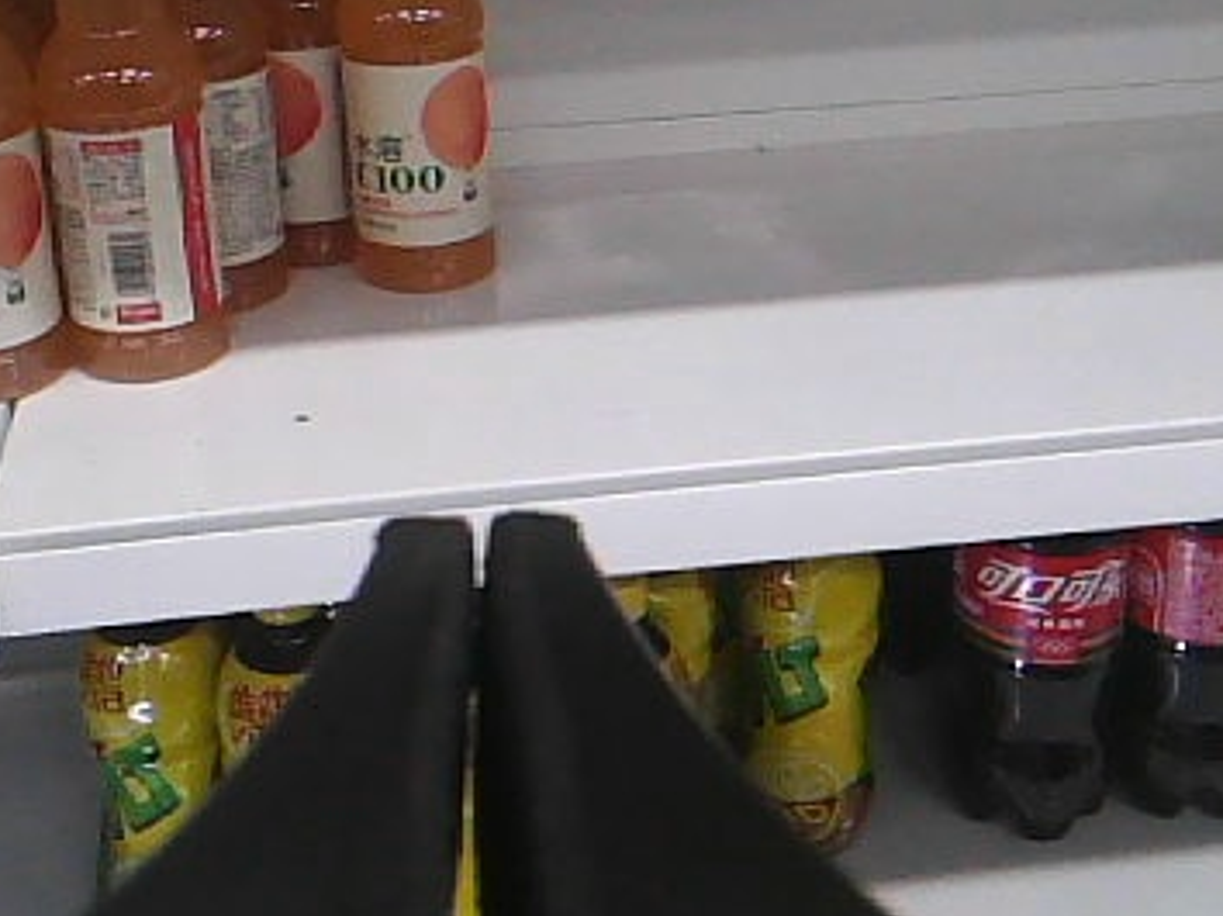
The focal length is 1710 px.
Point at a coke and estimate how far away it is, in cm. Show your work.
Position in the image: (1041, 603)
Edge pixels: (962, 686), (1100, 686)
Span in the image = 1100 - 962 = 138 px
Real span ≈ 6.3 cm
Distance = focal length * real span / span in the image = 1710 * 6.3 / 138 = 78.1 cm
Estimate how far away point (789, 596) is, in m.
0.786
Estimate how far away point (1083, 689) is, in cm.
81.6
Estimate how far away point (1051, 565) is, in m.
0.790
